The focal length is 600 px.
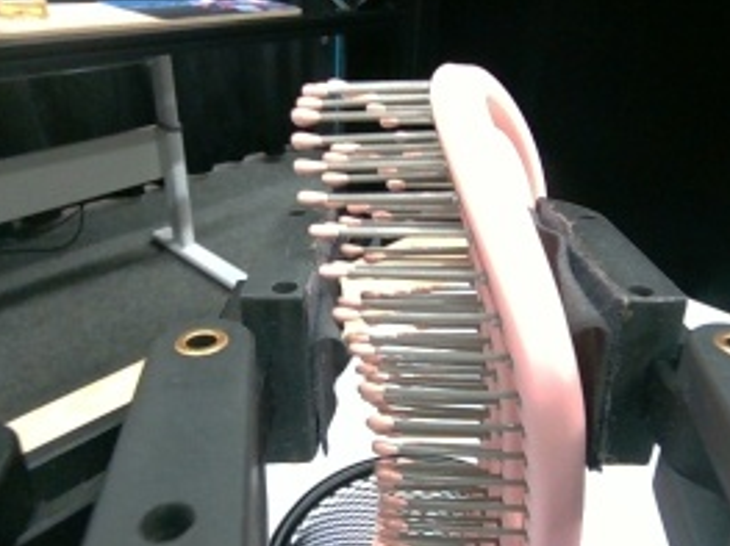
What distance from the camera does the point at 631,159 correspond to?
1.122 meters

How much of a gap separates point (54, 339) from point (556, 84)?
4.209 feet

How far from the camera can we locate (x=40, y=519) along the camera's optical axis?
66mm

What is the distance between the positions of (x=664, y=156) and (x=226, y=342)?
3.833 ft

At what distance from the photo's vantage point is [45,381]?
1.339 m

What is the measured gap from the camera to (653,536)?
0.284 metres

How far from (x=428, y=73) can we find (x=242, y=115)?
1144 millimetres

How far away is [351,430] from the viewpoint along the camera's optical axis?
1.134 feet

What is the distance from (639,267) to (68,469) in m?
0.082

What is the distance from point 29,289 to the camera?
1653mm

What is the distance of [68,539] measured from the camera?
0.067 m

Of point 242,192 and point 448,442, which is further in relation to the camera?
point 242,192

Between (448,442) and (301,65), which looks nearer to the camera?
(448,442)

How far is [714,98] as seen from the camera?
0.988m

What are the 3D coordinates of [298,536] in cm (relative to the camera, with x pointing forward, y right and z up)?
(17.7, -1.9, -7.7)

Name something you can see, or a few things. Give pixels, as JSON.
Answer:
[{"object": "brush", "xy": [492, 342]}]

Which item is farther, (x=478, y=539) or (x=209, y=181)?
(x=209, y=181)

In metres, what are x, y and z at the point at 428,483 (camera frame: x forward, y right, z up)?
(0.093, 0.010, -0.033)
